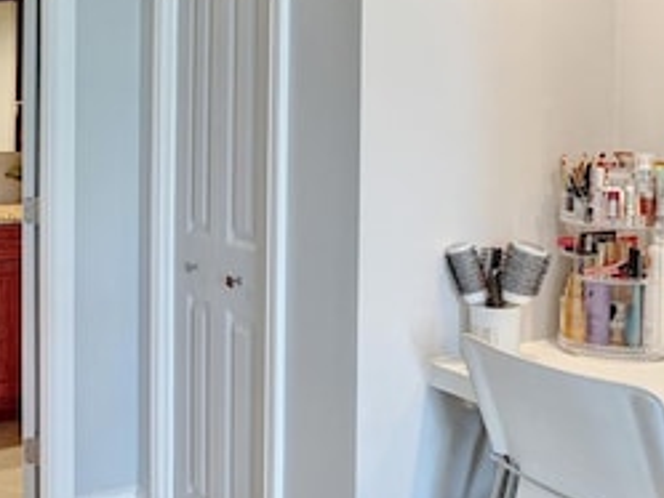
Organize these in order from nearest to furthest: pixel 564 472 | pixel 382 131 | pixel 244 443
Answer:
pixel 564 472, pixel 382 131, pixel 244 443

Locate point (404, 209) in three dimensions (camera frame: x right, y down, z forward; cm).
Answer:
(15, -9, 185)

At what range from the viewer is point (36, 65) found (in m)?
2.87

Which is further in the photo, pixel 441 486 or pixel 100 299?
pixel 100 299

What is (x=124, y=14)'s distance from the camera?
2.84m

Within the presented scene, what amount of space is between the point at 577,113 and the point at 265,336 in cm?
92

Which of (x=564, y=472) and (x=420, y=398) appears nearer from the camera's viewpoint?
(x=564, y=472)

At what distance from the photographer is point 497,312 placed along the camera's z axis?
186 centimetres

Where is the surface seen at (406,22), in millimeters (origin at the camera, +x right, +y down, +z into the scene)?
(154, -467, 1802)

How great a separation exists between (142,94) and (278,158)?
998mm

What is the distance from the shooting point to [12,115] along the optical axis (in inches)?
166

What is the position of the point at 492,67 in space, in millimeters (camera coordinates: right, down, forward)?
(354, -402, 1941)

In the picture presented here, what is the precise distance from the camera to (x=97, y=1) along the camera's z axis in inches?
110

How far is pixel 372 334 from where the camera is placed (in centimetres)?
185

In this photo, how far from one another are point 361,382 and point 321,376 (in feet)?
0.48

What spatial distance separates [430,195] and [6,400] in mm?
2829

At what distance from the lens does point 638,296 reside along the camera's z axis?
1.95 meters

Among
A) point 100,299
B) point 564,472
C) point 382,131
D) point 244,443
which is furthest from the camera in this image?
point 100,299

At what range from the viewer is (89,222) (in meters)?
2.87

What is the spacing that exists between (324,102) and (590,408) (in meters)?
0.87

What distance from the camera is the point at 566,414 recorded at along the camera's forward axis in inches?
55.1

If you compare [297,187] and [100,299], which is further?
[100,299]

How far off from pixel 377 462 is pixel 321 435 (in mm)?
153
